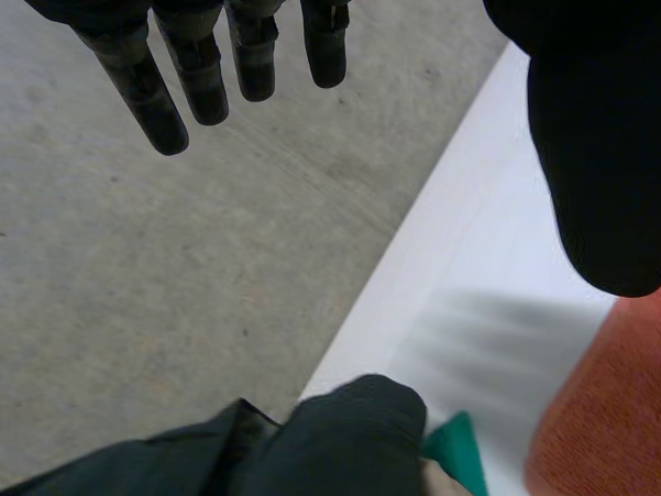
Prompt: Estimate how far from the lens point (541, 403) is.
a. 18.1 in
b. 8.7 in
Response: b

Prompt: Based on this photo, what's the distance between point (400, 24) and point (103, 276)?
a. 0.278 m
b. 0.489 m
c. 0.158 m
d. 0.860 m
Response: b

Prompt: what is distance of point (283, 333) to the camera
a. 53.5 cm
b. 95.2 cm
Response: a

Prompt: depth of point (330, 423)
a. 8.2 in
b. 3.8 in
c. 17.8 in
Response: a

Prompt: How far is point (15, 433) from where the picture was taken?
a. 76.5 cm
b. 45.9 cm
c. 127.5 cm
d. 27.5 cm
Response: b

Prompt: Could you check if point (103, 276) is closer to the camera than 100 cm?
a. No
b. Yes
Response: b

